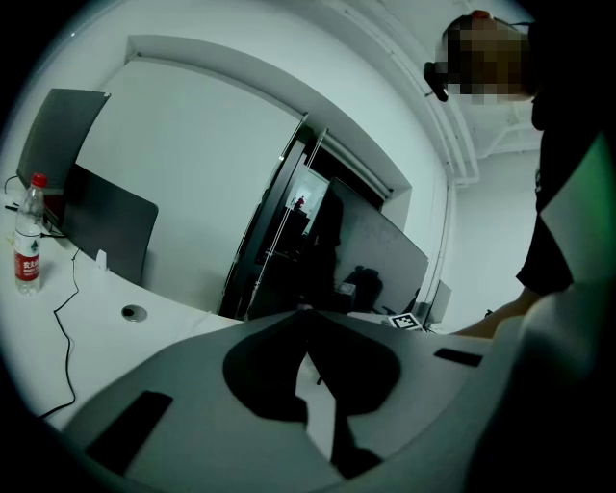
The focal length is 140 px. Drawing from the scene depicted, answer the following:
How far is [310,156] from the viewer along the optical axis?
804 mm

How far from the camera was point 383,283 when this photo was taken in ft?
1.339

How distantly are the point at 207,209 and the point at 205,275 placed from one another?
27.6cm

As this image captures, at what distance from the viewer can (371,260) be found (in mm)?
369

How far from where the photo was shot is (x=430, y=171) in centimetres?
113.9

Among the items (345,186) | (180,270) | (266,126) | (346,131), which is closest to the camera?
(345,186)

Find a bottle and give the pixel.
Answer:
[26, 243]

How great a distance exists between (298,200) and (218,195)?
43.2cm

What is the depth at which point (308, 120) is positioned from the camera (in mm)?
701

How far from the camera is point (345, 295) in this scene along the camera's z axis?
345 mm

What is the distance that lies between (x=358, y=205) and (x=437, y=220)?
5.333 feet

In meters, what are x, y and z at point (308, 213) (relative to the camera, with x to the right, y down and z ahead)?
(0.010, -0.173, 0.843)

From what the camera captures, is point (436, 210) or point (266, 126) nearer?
point (266, 126)

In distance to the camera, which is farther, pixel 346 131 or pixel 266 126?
pixel 346 131

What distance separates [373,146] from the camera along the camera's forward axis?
728mm

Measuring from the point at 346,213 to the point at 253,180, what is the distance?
18.23 inches

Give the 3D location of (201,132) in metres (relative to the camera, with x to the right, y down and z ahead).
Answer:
(-0.448, -0.471, 0.447)

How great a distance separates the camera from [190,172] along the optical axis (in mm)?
456
